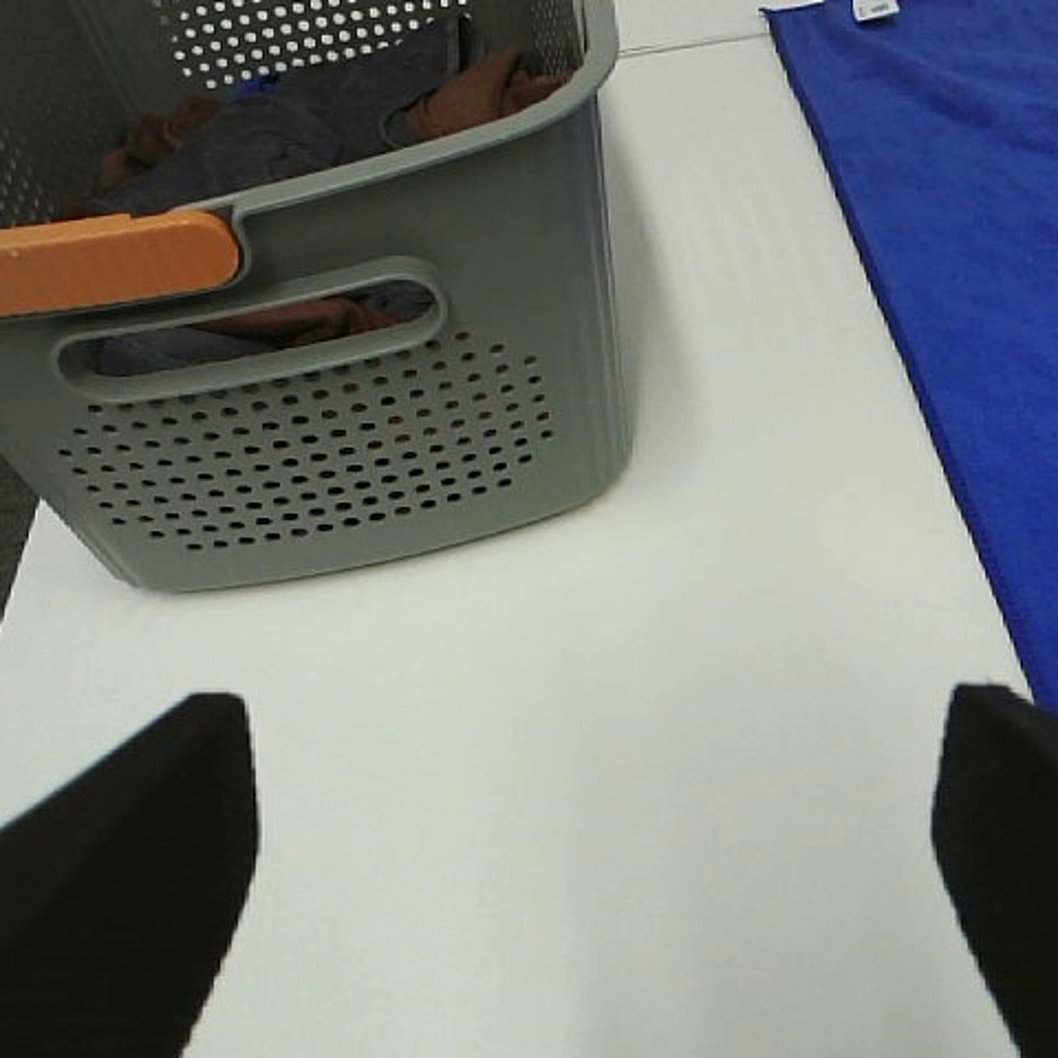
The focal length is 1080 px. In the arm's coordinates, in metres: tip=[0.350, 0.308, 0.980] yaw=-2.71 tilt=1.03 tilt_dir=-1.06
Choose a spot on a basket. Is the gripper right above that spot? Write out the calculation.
Basket: pixel (333, 422)
Spot straight below the gripper: below the image
Error right in the image ≈ -0.107 m
Error up in the image ≈ 0.200 m
Image right, in the arm's axes = (cos(yaw), sin(yaw)) = (cos(-2.71), sin(-2.71)) = (-0.908, -0.418)
Image up, in the arm's axes = (-sin(yaw), cos(yaw)) = (0.418, -0.908)
Move = error right × image right + error up × image up = -0.107 × (-0.908, -0.418) + 0.200 × (0.418, -0.908) = (0.181, -0.137) m
Target = tip + move = (0.350, 0.308) + (0.181, -0.137) = (0.531, 0.171) m
Distance to move = √(0.181² + (-0.137)²) = 0.227 m
Lined up (within 0.02 m)? 0.227 ≥ 0.02, so no
